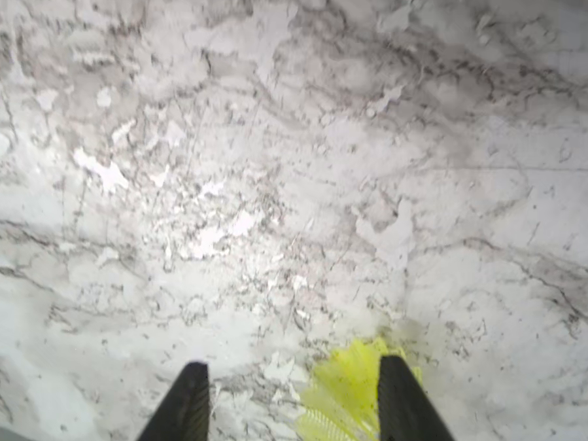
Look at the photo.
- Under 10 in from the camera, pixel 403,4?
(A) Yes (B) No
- A
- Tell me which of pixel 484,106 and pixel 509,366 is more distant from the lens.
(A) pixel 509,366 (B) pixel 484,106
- A
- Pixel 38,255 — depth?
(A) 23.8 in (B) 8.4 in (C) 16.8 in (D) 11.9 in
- B
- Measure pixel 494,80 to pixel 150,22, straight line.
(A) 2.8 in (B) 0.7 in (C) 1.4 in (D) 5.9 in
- D
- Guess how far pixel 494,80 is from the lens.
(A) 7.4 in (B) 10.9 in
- A
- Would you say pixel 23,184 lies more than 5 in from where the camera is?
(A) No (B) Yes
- B
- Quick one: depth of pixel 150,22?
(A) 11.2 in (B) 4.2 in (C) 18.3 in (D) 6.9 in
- D
